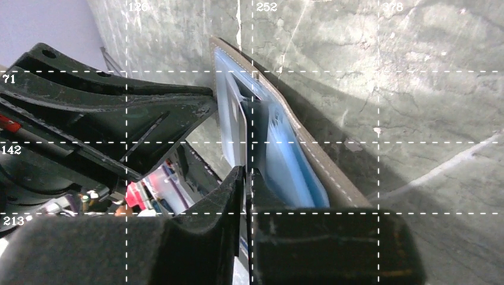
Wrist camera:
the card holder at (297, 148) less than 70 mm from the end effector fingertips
Yes.
